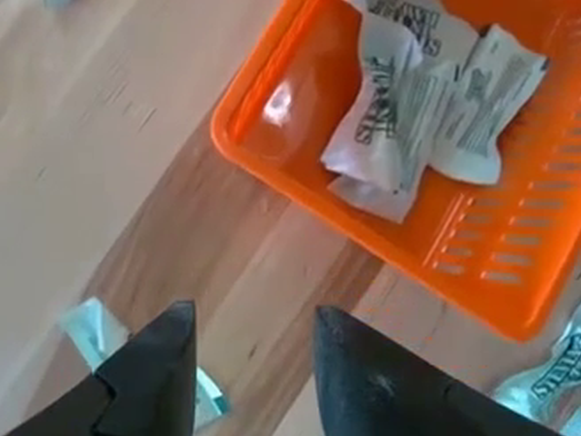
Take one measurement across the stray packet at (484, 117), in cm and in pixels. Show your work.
Real span: about 6.0 cm
Opposite edges: (457, 180), (518, 40)
Span in the image = sqrt((518 - 457)^2 + (180 - 40)^2) = 153 px
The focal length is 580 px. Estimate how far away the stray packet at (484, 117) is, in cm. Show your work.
Depth = focal length * real span / span in the image = 580 * 6.0 / 153 = 22.7 cm
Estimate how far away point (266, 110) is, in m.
0.210
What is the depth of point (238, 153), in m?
0.154
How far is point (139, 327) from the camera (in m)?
0.206
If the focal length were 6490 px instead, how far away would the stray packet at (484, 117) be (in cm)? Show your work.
Depth = focal length * real span / span in the image = 6490 * 6.0 / 153 = 254.5 cm
